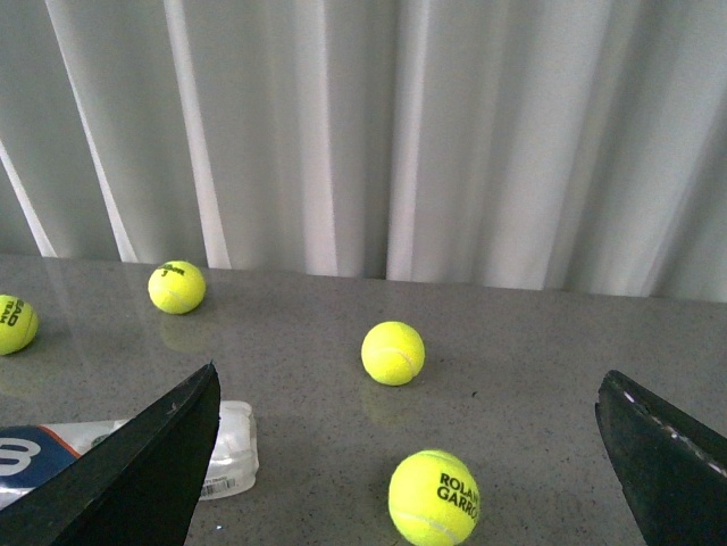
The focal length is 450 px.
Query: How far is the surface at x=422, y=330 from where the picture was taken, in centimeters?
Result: 57.2
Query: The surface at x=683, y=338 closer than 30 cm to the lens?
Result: no
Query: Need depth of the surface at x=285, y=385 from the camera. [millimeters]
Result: 480
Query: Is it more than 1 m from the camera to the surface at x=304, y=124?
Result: no
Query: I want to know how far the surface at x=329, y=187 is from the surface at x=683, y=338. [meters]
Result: 0.495
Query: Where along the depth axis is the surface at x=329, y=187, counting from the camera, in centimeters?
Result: 60.5
